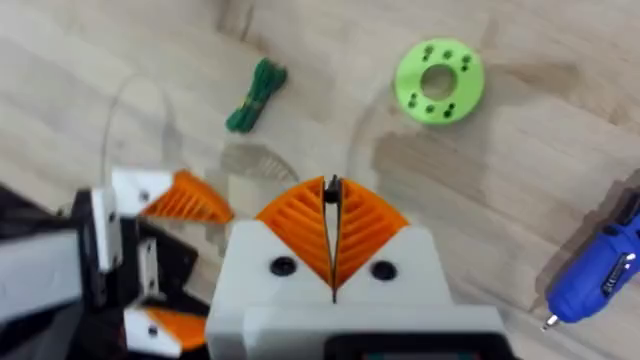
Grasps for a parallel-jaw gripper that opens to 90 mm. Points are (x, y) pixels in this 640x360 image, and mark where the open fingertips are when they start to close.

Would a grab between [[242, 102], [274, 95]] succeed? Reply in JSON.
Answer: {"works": false, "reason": "finger_hits_object"}

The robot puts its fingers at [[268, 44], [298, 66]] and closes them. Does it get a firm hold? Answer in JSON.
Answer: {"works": false, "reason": "slips"}

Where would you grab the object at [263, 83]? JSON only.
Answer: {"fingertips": [[244, 89], [271, 109]]}

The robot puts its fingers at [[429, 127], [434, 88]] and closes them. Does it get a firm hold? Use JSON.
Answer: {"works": true}

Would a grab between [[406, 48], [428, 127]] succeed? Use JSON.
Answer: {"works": true}

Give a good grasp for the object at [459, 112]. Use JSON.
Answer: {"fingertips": [[435, 80], [462, 125]]}

